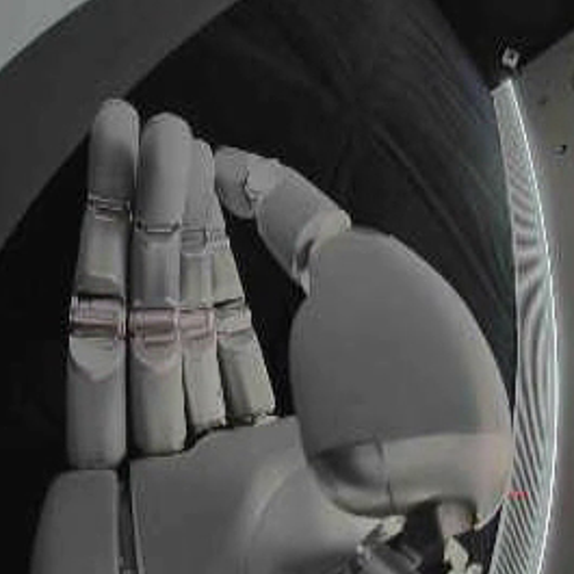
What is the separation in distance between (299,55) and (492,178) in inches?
62.97

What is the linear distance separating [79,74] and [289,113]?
66.8cm

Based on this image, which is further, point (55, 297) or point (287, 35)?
point (287, 35)

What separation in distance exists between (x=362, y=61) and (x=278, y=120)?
55.2 centimetres

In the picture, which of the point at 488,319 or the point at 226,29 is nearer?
the point at 226,29

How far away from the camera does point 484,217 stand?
1.433 metres

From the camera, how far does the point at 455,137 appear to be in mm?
1385

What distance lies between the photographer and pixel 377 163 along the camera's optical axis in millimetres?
938

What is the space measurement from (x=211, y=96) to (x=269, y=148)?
0.181m

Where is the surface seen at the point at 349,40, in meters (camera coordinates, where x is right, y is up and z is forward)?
(0.258, 0.782, 0.981)

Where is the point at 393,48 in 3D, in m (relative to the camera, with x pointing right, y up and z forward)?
(0.524, 0.911, 1.169)

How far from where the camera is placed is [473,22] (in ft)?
6.282

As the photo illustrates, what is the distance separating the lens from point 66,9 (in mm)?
109

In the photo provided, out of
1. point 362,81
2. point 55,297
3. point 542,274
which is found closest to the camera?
point 55,297

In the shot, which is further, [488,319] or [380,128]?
[488,319]

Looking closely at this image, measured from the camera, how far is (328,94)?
2.805 ft

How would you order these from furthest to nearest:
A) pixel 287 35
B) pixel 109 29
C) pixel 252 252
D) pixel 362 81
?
pixel 362 81
pixel 287 35
pixel 252 252
pixel 109 29

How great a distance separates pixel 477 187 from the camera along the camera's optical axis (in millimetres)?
1446

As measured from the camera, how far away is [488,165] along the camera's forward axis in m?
1.649

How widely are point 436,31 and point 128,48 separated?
227.8 cm

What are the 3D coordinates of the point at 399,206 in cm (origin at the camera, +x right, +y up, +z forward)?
(39.8, 22.0, 96.8)

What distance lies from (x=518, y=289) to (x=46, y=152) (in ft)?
7.502

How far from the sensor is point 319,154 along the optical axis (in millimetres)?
794
